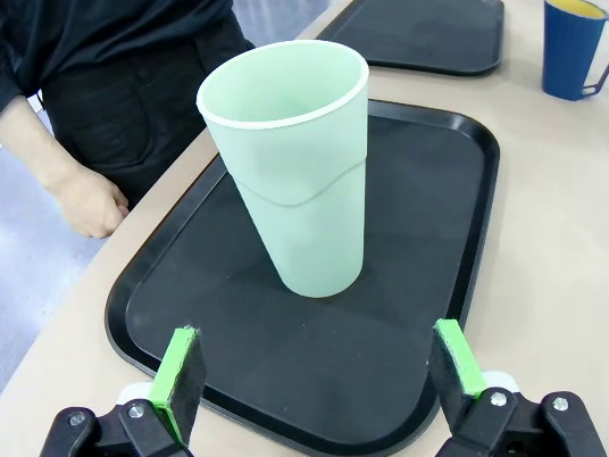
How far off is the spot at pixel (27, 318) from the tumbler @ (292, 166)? It comes to 1813 millimeters.
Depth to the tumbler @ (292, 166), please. The camera is 188 millimeters from the tumbler @ (292, 166).
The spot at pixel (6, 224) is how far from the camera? 1926 millimeters, roughly.
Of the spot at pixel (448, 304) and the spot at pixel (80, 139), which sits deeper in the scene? The spot at pixel (80, 139) is more distant.
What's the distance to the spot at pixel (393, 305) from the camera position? The spot at pixel (393, 305) sits about 283 millimeters away.
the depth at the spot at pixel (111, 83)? That's 449 millimeters.
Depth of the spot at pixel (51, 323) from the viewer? Maybe 319 millimeters.
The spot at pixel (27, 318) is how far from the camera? Somewhere near 1478 millimeters.
